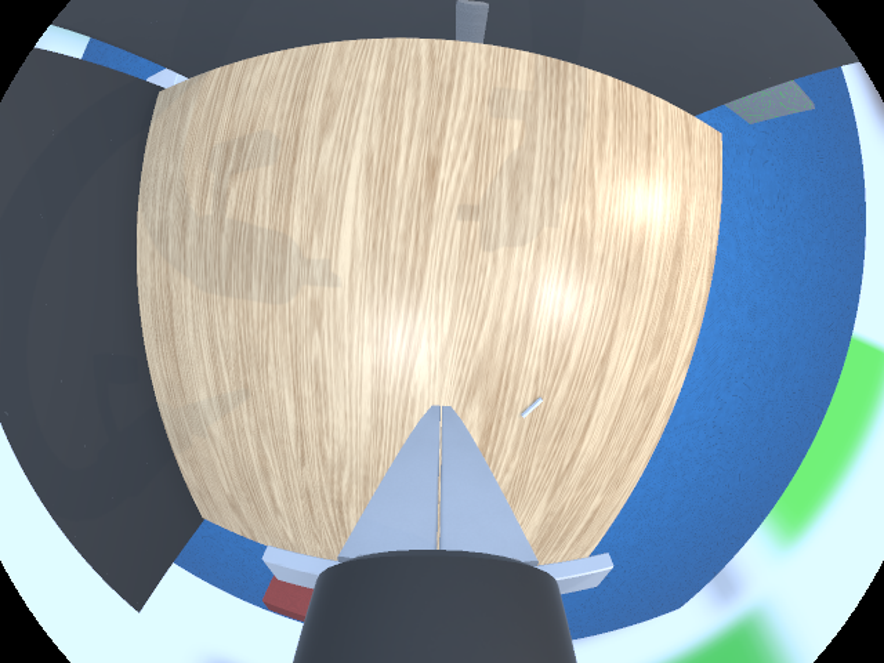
the driver bit at (x=531, y=408) forward offset from the fingertips along the gripper's axis = 19.3 cm
the surface at (x=330, y=326) forward offset from the fingertips along the gripper's axis = 20.9 cm
the surface at (x=206, y=300) forward offset from the fingertips along the gripper's axis = 21.5 cm
the surface at (x=702, y=301) forward offset from the fingertips along the gripper's axis = 19.9 cm
left/right shift for the driver bit at (x=531, y=408) = right by 11.3 cm
the surface at (x=206, y=300) horizontal side vs hand = left
the surface at (x=702, y=301) vertical displacement from gripper boresight, wrist camera = up by 2.1 cm
